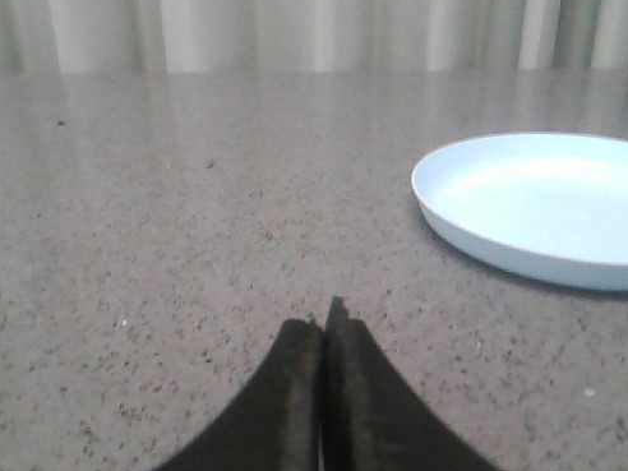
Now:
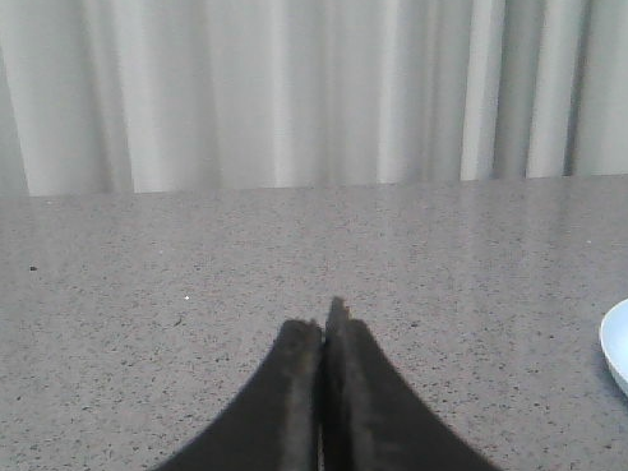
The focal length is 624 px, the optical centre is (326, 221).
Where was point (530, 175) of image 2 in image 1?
[595, 64]
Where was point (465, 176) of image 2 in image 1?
[523, 64]
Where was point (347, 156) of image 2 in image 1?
[394, 38]
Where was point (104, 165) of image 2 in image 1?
[136, 40]
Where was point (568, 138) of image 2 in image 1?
out of view
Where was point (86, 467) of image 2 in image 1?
[104, 267]
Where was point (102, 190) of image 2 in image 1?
[135, 69]
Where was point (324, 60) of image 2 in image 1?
out of view
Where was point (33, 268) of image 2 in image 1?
[60, 121]
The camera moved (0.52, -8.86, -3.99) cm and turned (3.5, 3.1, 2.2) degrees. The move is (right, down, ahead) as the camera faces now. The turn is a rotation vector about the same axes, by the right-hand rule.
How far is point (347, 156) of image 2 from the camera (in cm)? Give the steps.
In image 1: (394, 38)
Lens distortion: small
Corrected for the turn = (394, 38) rotated by (-3.5, -3.1, -2.2) degrees = (353, 78)
Shift in y = 78 - 156 = -78 px
Pixels from centre = 78 - 221 = -143 px
Depth = (focal length · move down - pixels from centre · move ahead) / shift = (624 · (-8.86) - (-143) · (-3.99)) / (-78) = (-5528.64 - 570.57) / (-78) = -6099.21 / (-78) = 78.2 cm
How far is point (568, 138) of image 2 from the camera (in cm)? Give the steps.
In image 1: out of view, so can't triangulate
Estimated depth ≈ 80.5 cm
